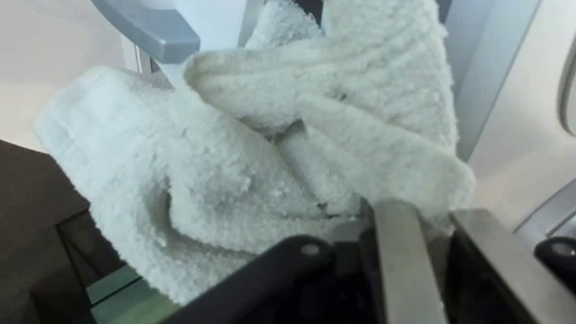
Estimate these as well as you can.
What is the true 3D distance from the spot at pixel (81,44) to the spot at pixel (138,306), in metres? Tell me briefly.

Around 1.22 m.

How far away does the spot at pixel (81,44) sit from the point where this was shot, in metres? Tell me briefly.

Around 0.54 m.

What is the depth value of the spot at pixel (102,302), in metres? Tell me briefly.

Maybe 1.59 m.

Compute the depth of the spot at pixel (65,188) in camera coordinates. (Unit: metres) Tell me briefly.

Roughly 1.68 m.

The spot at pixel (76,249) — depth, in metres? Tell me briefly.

1.86 m or so.

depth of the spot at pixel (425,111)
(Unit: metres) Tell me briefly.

About 0.14 m.

